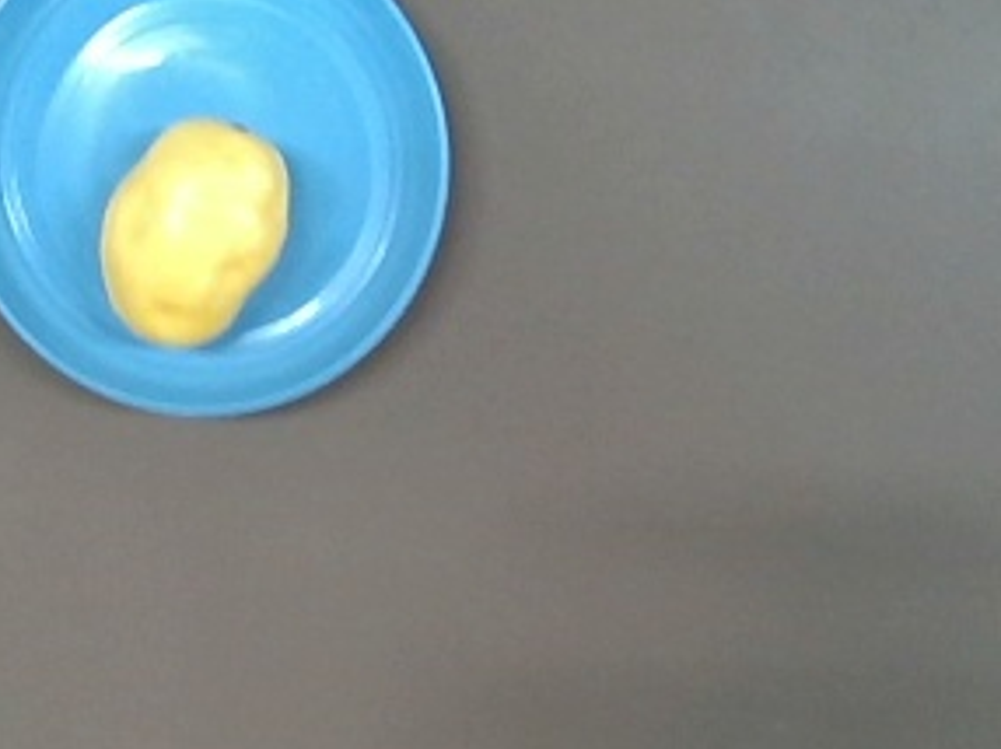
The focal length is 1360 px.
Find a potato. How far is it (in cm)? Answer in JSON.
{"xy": [201, 232], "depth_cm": 52.1}
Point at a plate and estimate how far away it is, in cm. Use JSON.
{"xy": [26, 82], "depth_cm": 54.5}
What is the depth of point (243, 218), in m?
0.522
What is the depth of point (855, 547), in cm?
60.6
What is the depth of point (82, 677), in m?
0.625
